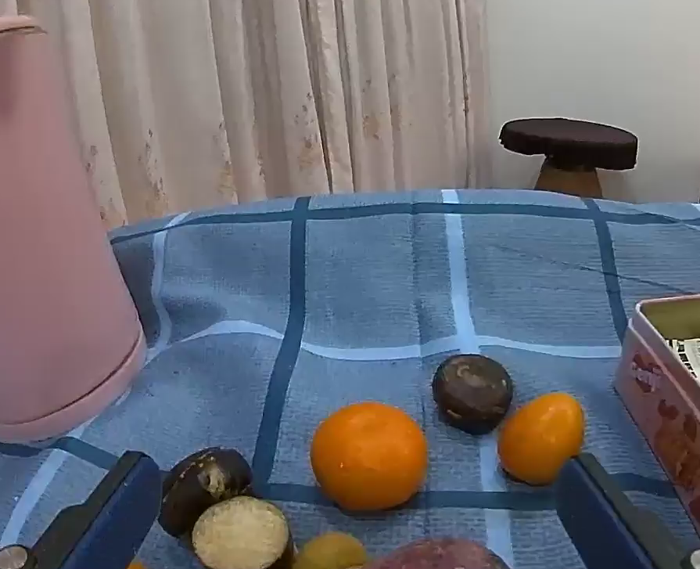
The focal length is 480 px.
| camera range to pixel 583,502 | 8.6 centimetres |
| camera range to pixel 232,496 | 16.0 centimetres |
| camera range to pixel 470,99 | 221.7 centimetres |
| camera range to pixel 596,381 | 23.5 centimetres |
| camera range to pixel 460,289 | 29.7 centimetres |
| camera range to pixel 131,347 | 28.1 centimetres |
